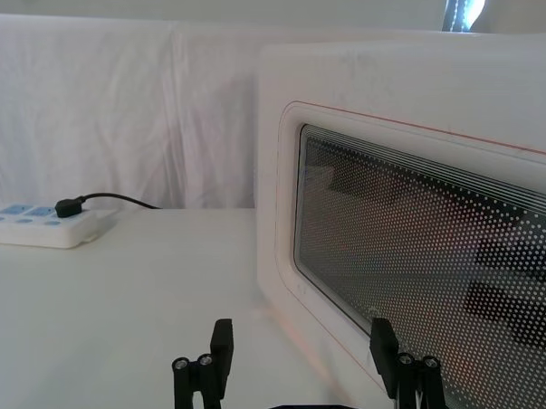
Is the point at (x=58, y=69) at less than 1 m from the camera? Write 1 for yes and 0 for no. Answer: 1
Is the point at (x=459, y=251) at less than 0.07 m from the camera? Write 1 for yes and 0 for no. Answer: 0
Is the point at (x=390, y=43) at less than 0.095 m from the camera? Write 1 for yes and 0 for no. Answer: 0
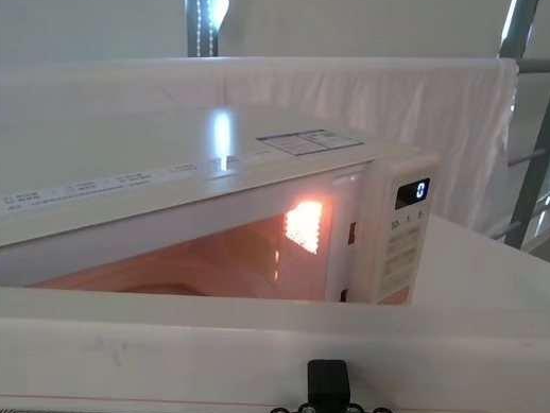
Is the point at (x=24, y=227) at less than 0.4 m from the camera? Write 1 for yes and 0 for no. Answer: 1
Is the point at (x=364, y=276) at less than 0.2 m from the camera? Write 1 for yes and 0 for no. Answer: 0
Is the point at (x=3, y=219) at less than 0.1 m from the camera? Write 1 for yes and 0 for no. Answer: 0
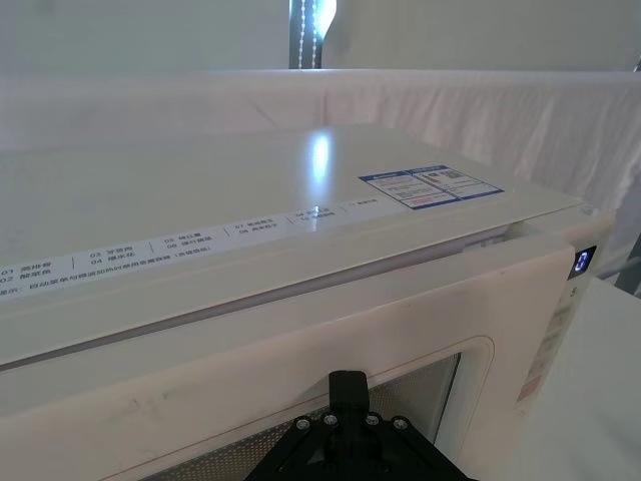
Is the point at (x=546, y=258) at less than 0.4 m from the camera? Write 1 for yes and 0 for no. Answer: 1
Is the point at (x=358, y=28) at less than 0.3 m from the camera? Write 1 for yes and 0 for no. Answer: 0
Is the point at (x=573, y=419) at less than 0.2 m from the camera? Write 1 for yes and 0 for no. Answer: 0
